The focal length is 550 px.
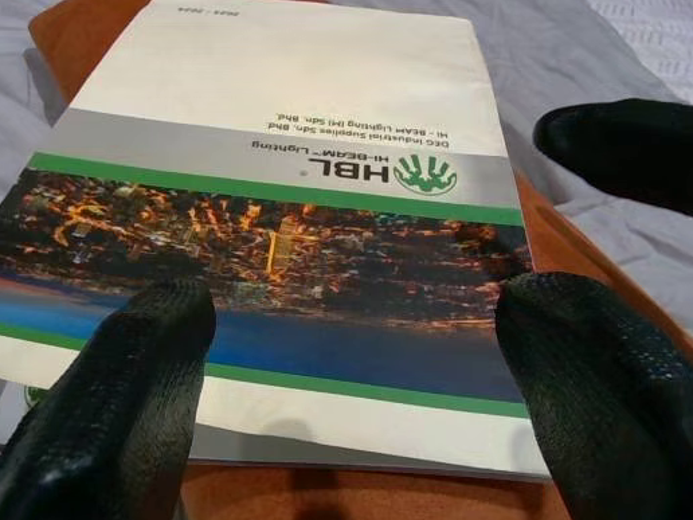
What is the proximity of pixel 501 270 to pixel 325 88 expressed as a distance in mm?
125

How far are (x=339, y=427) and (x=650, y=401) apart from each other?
109 millimetres

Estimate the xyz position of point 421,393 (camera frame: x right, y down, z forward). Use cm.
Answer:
(2.3, 4.1, 17.0)

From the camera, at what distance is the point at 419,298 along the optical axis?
0.19 meters

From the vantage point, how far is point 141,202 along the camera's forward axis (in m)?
0.21

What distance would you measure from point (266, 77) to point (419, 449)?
18.7 centimetres

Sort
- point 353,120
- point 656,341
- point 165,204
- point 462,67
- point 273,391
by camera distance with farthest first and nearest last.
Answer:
1. point 462,67
2. point 353,120
3. point 165,204
4. point 273,391
5. point 656,341

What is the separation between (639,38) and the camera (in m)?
0.76

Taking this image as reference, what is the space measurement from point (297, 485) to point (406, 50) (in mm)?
230

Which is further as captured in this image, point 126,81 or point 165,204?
point 126,81

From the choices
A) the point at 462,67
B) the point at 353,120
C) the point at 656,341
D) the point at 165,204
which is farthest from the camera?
the point at 462,67

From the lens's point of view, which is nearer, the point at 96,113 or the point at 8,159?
the point at 96,113

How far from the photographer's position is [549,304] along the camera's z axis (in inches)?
3.36

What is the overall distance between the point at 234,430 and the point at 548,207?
0.589ft

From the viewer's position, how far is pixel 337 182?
224mm

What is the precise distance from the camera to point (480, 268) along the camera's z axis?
0.20 meters

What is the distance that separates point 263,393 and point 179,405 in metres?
0.08

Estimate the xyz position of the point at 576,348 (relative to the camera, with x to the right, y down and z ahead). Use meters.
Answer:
(0.032, 0.012, 0.077)

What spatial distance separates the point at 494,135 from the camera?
0.834 ft

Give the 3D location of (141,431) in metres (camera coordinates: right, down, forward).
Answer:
(-0.025, 0.021, 0.065)

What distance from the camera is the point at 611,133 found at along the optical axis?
160 millimetres

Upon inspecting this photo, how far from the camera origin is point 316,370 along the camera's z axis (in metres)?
0.17
